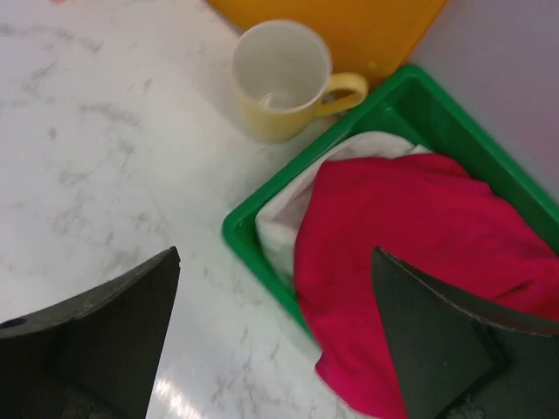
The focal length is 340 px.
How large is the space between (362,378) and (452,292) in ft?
0.62

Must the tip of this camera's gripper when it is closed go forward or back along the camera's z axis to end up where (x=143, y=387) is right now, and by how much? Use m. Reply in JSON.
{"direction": "back", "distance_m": 0.039}

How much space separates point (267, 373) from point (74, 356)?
28.6cm

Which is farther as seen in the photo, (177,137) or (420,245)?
(177,137)

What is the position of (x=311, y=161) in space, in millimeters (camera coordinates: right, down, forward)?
(30, -44, 303)

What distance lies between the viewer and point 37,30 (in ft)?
1.22

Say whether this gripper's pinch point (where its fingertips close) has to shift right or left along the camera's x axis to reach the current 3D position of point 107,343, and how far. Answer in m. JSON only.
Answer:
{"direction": "left", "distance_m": 0.042}

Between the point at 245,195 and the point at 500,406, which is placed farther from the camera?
the point at 245,195

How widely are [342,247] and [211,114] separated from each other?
200mm

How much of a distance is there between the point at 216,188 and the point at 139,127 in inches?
4.18

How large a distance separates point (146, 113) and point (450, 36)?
29.8 centimetres

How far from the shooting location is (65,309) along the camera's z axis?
0.08 meters

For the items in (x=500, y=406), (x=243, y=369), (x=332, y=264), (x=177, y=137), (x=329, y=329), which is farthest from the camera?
(x=177, y=137)

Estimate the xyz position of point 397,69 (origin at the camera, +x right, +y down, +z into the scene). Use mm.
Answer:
(113, -133, 320)

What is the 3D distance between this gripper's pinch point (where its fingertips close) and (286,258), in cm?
16.7

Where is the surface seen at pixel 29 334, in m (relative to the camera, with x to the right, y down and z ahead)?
(-0.046, 0.023, 0.062)

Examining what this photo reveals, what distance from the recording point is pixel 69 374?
7.1 cm

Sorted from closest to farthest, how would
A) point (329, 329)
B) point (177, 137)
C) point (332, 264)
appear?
point (329, 329), point (332, 264), point (177, 137)

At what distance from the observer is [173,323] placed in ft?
1.09

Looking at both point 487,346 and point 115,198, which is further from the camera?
point 115,198

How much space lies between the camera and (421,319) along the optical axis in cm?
9.7

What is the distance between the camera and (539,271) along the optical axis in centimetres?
30.6

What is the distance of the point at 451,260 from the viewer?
0.30m

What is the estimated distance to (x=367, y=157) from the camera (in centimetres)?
32.5

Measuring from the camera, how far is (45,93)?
36.2 centimetres

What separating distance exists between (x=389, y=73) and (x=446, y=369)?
0.973ft

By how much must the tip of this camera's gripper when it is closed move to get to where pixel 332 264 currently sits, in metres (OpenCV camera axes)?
(0.047, 0.024, 0.135)
